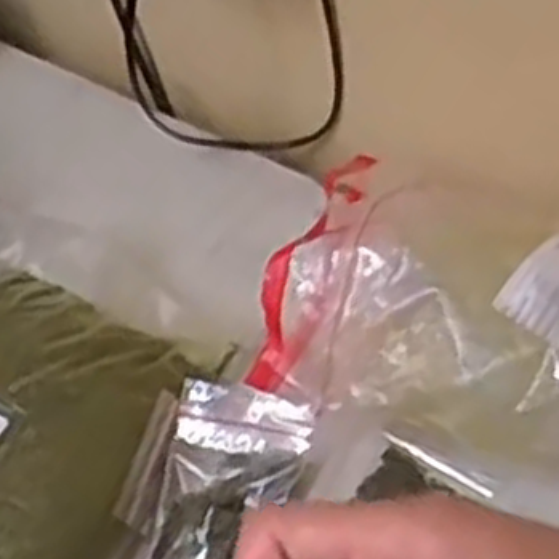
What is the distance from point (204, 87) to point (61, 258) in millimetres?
184

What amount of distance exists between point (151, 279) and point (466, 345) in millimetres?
206

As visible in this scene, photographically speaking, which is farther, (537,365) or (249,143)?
(249,143)

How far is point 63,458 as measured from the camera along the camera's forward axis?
58.0 centimetres

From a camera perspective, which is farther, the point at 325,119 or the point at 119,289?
the point at 325,119

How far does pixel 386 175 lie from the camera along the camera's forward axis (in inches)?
27.10

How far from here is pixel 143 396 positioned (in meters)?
0.614

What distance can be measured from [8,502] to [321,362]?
169mm

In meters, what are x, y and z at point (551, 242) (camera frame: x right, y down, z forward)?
(0.135, -0.018, 0.579)

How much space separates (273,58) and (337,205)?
0.535 ft

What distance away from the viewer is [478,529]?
286mm

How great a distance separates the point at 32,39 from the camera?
91.3 cm

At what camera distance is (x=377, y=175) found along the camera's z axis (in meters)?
0.686

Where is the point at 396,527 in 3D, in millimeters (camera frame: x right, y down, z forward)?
(28, 60, 283)

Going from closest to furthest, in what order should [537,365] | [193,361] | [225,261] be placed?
[537,365] → [193,361] → [225,261]

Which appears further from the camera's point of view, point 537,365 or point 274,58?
point 274,58

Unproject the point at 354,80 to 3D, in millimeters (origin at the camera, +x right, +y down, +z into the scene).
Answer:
(46, -122, 730)

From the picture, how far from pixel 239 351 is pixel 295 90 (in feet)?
0.628

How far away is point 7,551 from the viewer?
1.785 ft

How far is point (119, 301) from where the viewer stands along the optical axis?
2.237 feet

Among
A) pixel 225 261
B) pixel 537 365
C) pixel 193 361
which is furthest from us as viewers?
pixel 225 261

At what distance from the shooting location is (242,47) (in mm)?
758

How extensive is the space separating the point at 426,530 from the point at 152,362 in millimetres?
362
